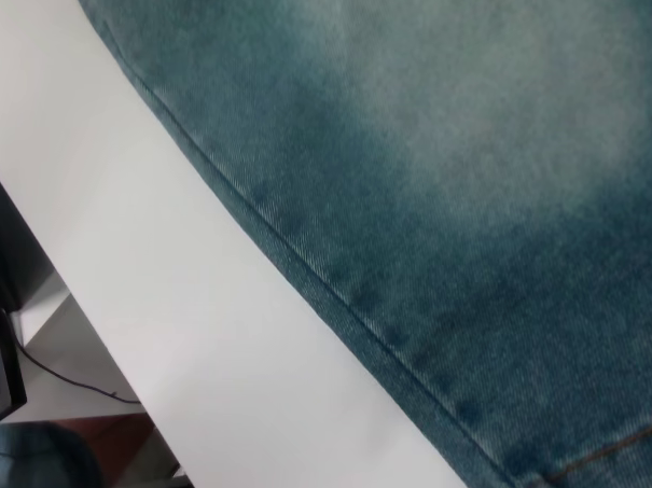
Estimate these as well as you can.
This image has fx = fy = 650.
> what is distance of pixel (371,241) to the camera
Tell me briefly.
25 centimetres or so.
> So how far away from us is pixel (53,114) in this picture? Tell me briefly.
About 38 centimetres.
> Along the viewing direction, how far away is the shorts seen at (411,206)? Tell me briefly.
Around 25 centimetres.
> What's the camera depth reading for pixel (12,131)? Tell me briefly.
Somewhere near 40 centimetres.
